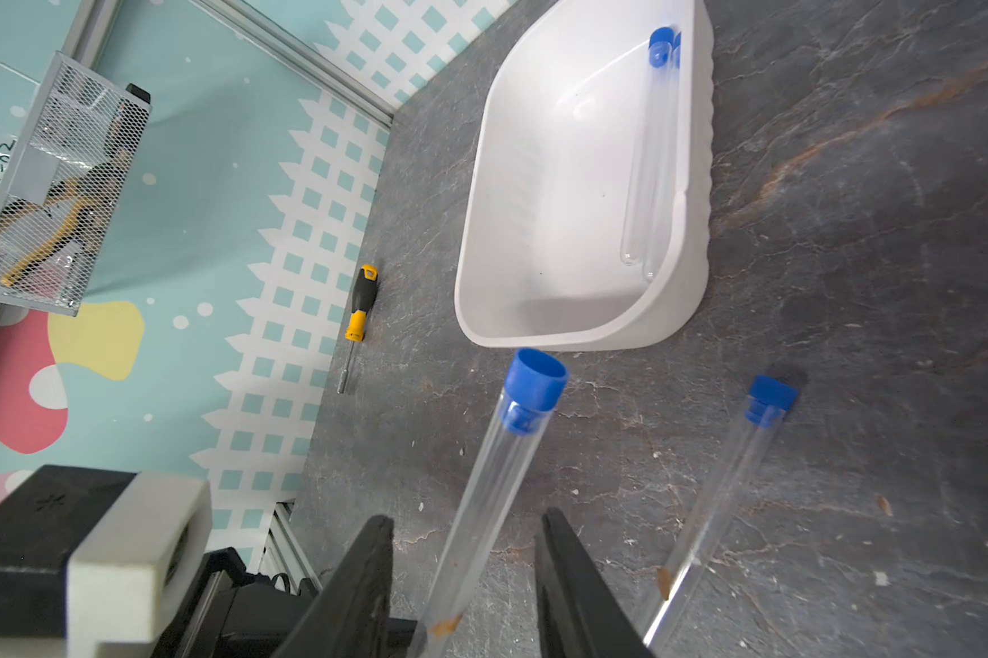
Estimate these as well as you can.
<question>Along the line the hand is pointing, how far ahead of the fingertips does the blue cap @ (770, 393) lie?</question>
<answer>~8.1cm</answer>
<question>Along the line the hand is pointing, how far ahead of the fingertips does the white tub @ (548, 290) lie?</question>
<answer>~22.5cm</answer>
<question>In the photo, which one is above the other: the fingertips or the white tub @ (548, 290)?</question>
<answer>the white tub @ (548, 290)</answer>
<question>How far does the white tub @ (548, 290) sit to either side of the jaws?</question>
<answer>right by 7.0cm</answer>
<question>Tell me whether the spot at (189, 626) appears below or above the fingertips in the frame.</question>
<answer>below</answer>
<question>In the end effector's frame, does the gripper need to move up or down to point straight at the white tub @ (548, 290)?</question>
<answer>down</answer>
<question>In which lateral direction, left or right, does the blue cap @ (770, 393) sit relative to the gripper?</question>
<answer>right</answer>
